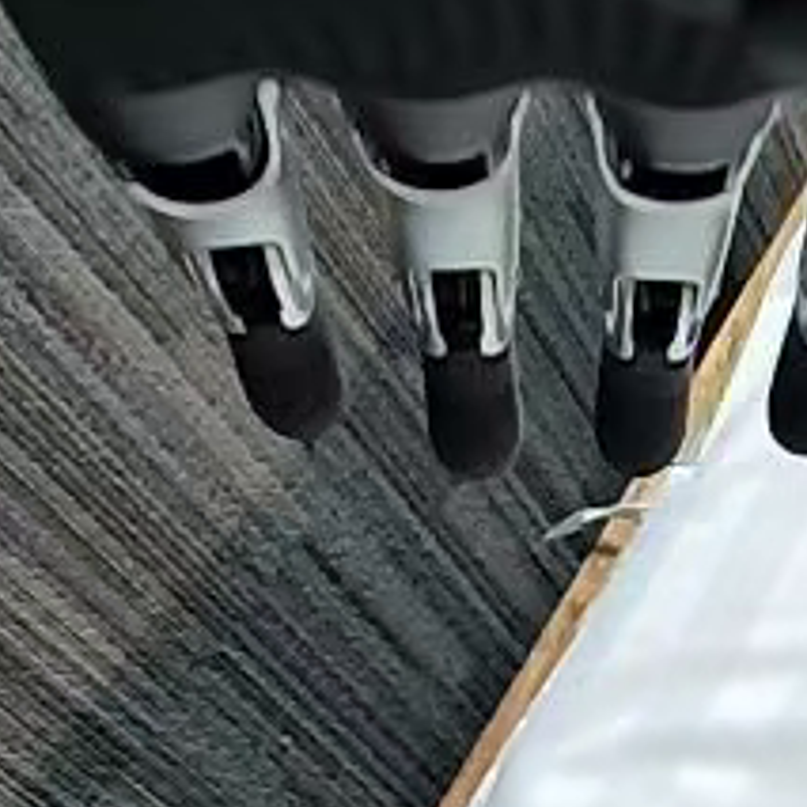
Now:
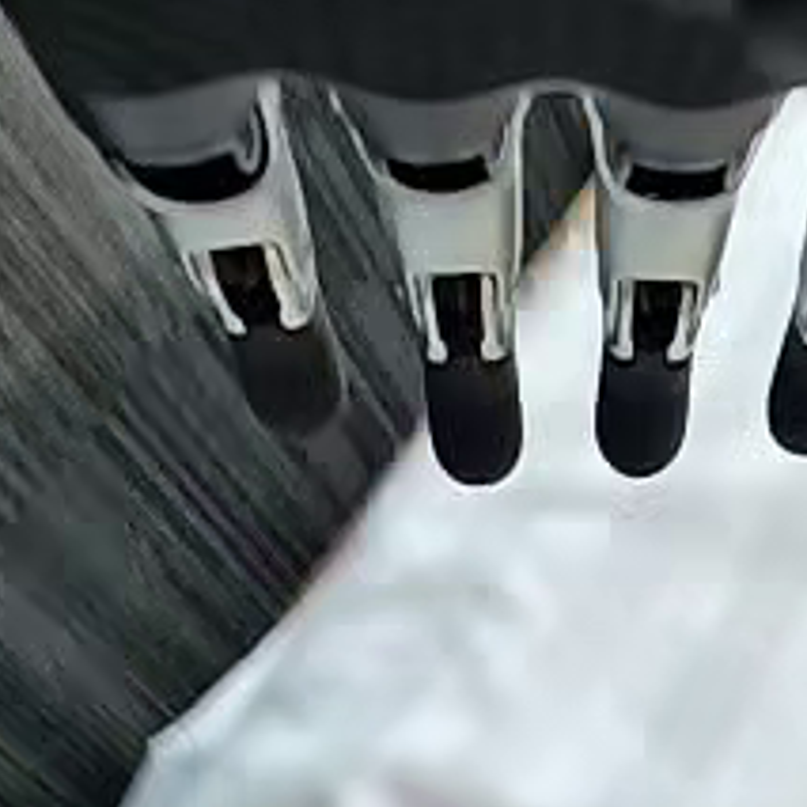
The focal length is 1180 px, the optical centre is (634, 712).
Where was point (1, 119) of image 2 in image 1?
[122, 377]
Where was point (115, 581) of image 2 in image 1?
[239, 794]
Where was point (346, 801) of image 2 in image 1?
out of view
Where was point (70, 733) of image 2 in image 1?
out of view
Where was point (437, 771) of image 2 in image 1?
out of view
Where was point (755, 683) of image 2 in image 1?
out of view
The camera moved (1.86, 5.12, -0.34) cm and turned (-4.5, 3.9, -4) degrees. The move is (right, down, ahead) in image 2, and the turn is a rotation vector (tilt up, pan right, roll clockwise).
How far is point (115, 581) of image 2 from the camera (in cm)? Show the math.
In image 1: (239, 794)
Lens distortion: small
Corrected for the turn = (239, 794) rotated by (4.5, -3.9, 4) degrees = (146, 671)
Parallax in y = 671 - 581 = 90 px
Pixels from centre = 671 - 712 = -41 px
Depth = (focal length · move down - pixels from centre · move ahead) / parallax = (1180 · 5.12 - (-41) · (-0.34)) / 90 = (6041.6 - 13.94) / 90 = 6027.66 / 90 = 67.0 cm
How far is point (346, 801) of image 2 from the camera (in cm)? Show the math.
In image 1: out of view, so can't triangulate
Estimated depth ≈ 34.1 cm
